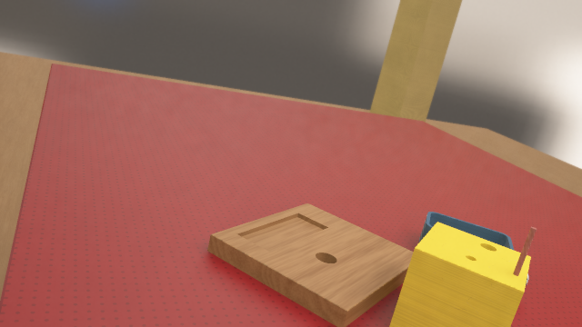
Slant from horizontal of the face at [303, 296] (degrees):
90
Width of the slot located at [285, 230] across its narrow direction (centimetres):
4.0
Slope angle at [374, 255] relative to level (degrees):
0
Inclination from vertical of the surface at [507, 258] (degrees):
90
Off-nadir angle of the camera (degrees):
74
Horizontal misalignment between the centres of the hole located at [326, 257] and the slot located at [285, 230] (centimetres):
5.8
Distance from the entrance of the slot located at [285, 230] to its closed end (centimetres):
0.5
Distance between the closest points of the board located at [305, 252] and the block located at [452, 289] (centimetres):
1.4
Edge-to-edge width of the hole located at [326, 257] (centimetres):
2.1
